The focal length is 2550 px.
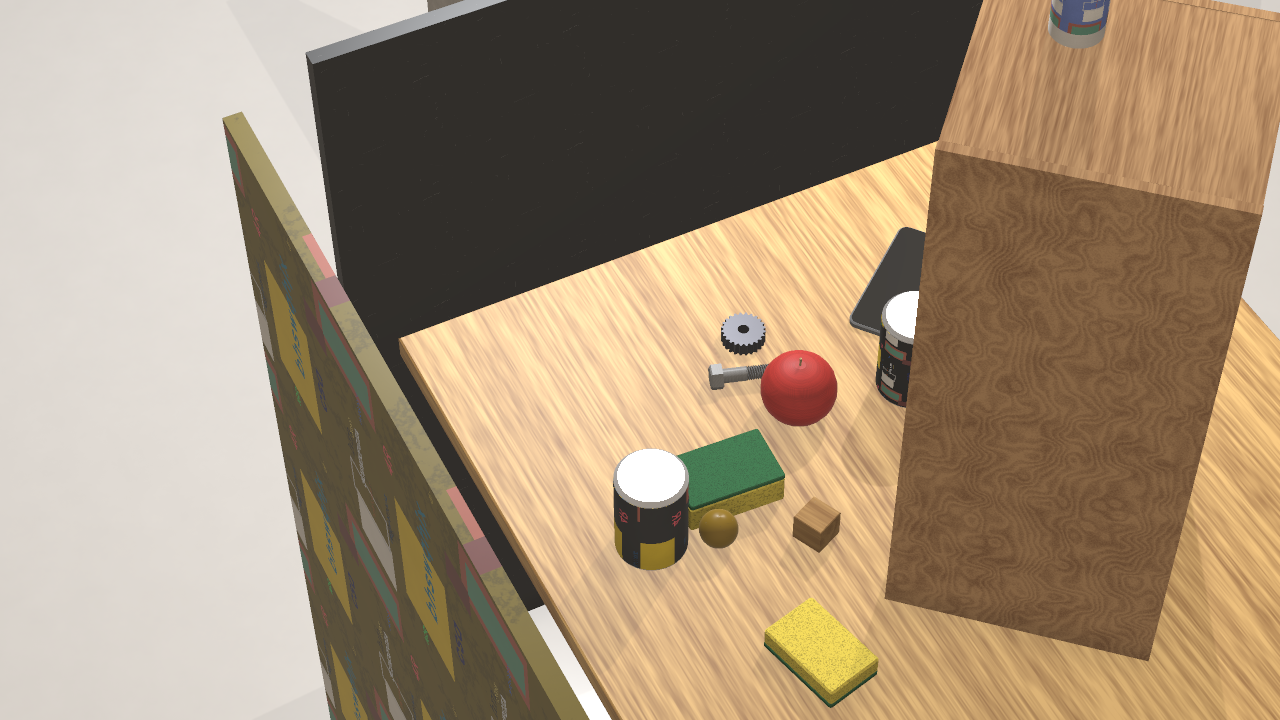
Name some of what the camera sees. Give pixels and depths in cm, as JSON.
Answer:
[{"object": "sponge", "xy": [821, 652], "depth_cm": 244.6}, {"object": "bolt", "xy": [733, 374], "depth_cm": 268.6}]

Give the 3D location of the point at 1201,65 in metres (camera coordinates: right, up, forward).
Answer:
(0.465, 0.244, 2.113)

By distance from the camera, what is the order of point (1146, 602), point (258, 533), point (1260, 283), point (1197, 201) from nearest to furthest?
point (1197, 201)
point (1146, 602)
point (258, 533)
point (1260, 283)

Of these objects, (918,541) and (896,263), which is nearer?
(918,541)

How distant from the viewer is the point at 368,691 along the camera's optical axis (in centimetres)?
284.2

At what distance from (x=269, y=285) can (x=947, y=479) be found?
0.692 m

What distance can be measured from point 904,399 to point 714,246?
307 millimetres

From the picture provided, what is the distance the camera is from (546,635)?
3475mm

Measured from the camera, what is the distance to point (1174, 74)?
2.106 metres

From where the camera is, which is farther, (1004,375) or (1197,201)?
(1004,375)

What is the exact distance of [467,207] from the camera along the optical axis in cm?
287.6

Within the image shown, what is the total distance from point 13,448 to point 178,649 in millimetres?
451

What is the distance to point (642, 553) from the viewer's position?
99.15 inches

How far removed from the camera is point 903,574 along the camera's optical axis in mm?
2480

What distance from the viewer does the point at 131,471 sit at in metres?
3.666

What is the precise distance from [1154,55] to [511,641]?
2.361 ft

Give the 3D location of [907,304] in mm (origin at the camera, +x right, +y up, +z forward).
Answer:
(276, 57, 2627)

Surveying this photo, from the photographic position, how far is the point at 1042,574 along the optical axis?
2.416 metres
